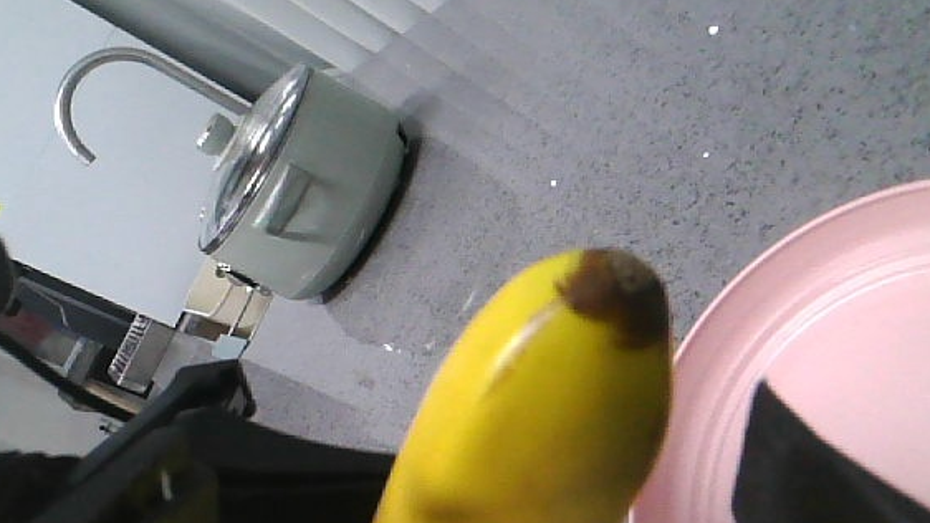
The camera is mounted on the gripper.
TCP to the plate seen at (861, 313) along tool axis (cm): 17.8
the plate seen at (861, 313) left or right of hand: right
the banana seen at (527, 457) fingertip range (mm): 9
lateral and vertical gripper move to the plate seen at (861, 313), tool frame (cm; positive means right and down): (14.5, 5.4)
